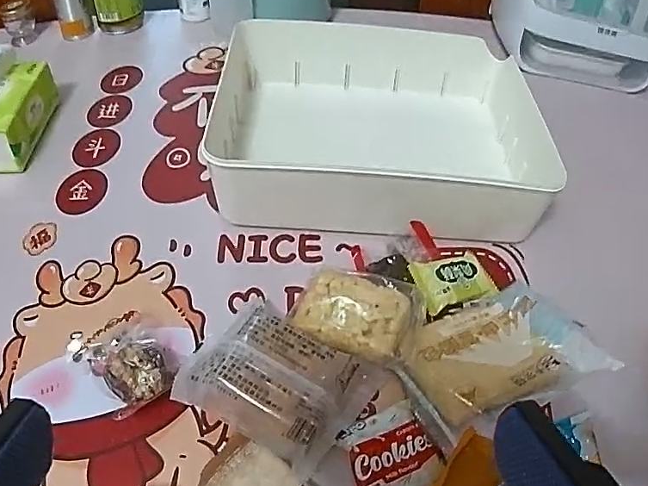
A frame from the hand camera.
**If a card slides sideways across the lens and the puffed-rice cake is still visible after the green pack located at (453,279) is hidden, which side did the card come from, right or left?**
right

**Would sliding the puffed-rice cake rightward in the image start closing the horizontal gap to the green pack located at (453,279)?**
yes

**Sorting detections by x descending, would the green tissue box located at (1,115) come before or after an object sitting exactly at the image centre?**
after

